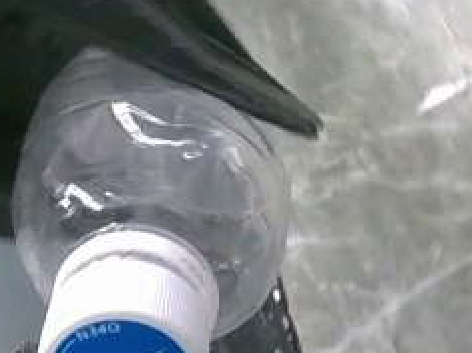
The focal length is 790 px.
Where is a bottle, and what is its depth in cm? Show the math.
Position in the image: (149, 187)
Edge pixels: (13, 206), (254, 311)
Apparent size = √((254 - 13)² + (311 - 206)²) = 263 px
True size ≈ 6.2 cm
Depth = focal length · true size / apparent size = 790 · 6.2 / 263 = 18.6 cm
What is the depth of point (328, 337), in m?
0.41
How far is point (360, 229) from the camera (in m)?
0.41
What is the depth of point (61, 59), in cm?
23.6
